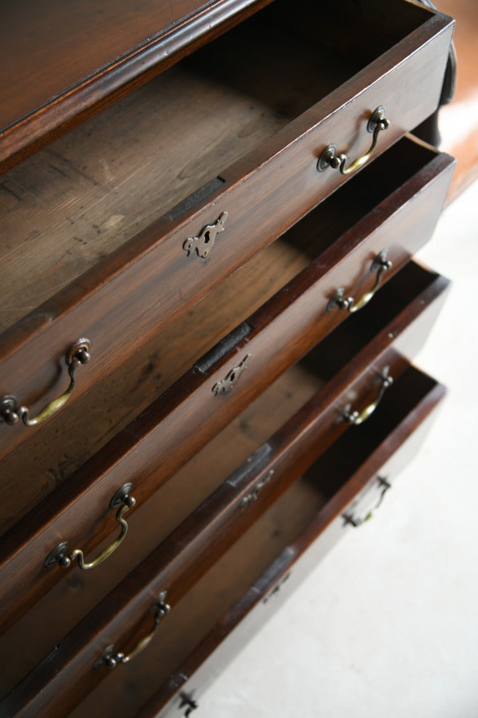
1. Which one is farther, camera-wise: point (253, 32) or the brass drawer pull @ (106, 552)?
point (253, 32)
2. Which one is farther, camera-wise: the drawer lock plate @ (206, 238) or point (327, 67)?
point (327, 67)
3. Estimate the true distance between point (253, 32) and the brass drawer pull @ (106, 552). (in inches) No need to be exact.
22 in
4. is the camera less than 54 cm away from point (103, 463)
no
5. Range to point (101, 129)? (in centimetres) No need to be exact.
124 cm
